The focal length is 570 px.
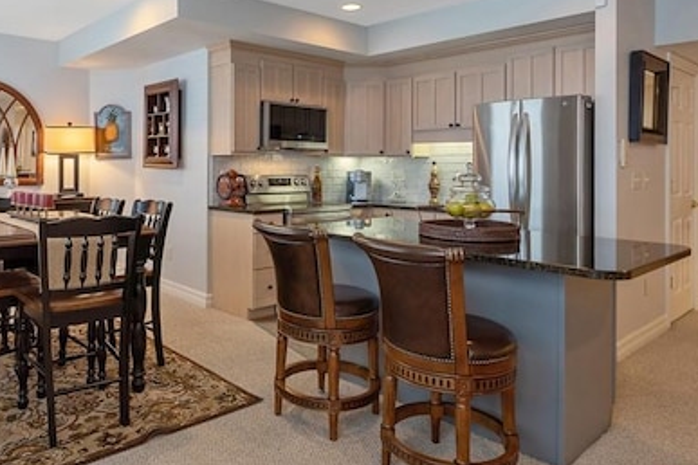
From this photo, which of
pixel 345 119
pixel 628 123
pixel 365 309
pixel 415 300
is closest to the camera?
pixel 415 300

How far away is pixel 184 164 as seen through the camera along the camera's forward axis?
511 cm

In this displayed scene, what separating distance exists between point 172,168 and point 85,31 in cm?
157

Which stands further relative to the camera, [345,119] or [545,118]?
[345,119]

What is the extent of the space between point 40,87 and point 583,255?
17.9ft

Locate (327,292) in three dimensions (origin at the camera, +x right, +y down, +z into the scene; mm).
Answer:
(-110, 265, 2602)

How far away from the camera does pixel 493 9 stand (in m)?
4.33

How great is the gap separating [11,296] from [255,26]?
2645 millimetres

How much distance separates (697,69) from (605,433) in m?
3.63

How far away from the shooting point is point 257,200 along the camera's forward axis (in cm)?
526

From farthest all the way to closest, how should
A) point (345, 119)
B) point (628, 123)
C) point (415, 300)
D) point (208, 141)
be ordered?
point (345, 119)
point (208, 141)
point (628, 123)
point (415, 300)

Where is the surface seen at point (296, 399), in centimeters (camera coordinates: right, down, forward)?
(-27, 79, 280)

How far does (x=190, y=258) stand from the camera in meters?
5.14

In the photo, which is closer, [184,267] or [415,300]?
[415,300]

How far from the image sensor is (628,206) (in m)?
4.07

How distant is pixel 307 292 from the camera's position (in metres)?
2.65

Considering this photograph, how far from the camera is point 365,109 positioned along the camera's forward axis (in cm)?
574

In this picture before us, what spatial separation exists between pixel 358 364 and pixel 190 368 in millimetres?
1032

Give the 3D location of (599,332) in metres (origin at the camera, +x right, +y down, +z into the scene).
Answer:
(1.11, 0.44, 2.80)

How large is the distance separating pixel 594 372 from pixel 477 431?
600 mm

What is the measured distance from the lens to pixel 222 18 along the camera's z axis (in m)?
4.00

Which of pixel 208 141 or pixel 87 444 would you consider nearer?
pixel 87 444

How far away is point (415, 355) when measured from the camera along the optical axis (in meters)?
2.27
